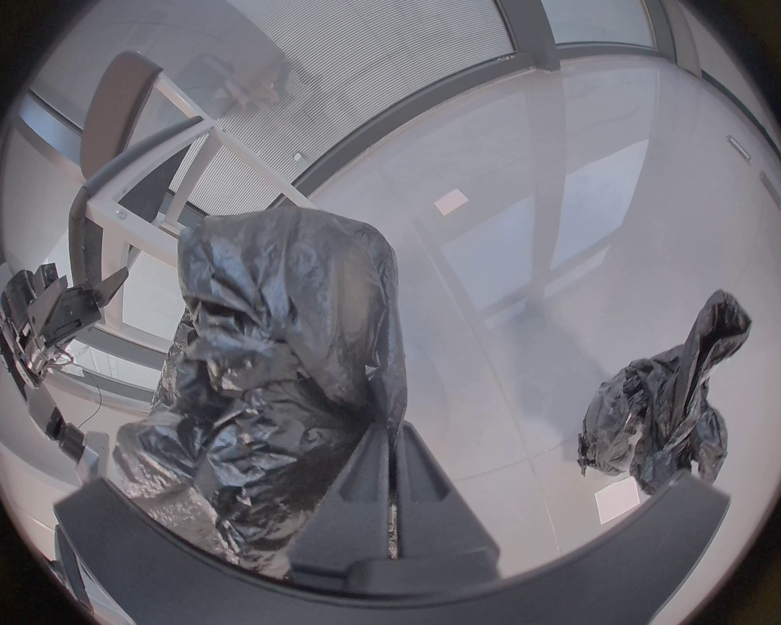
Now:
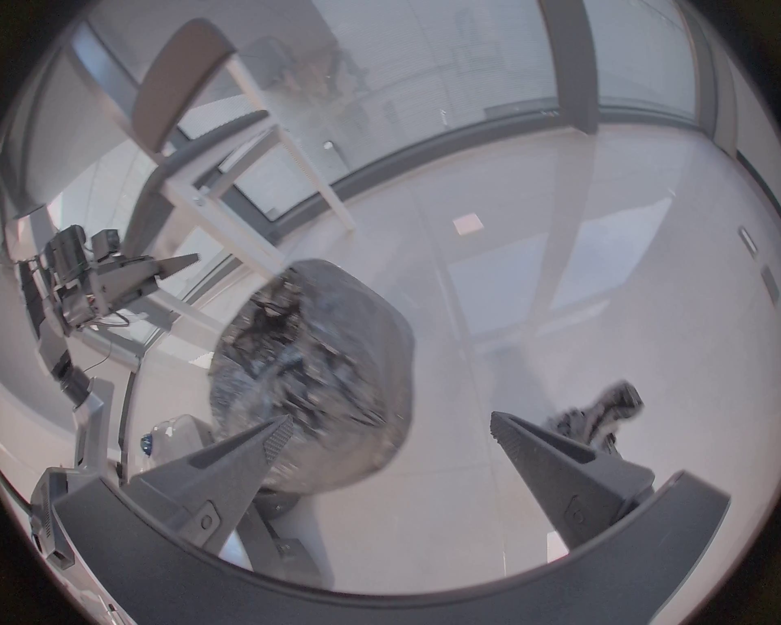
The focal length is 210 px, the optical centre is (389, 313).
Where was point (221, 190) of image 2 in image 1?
[177, 211]
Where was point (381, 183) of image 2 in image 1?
[344, 167]
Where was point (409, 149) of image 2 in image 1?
[366, 126]
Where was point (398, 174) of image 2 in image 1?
[360, 153]
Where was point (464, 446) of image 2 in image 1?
[491, 444]
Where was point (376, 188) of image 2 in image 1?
[340, 173]
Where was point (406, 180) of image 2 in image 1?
[370, 157]
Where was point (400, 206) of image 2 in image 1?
[367, 182]
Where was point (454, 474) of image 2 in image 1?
[484, 481]
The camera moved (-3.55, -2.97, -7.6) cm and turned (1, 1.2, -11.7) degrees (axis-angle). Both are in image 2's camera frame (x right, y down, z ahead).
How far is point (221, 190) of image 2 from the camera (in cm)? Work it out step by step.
Match in image 1: (177, 211)
Lens distortion: too large to triangulate
Depth by eye ~ 46.2 cm
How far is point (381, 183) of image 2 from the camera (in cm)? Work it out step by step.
Match in image 1: (344, 167)
Lens distortion: too large to triangulate
Depth by eye ~ 72.6 cm
